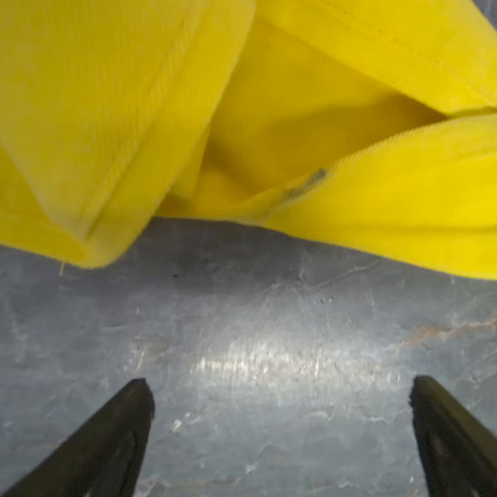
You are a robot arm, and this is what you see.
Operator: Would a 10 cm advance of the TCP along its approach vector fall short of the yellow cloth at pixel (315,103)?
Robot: no
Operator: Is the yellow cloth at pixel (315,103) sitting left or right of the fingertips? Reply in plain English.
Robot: To reach the yellow cloth at pixel (315,103), the hand has to go right.
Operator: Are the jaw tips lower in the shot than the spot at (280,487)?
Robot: No.
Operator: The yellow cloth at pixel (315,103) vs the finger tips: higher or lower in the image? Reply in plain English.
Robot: In the image, the yellow cloth at pixel (315,103) appears higher than the finger tips.
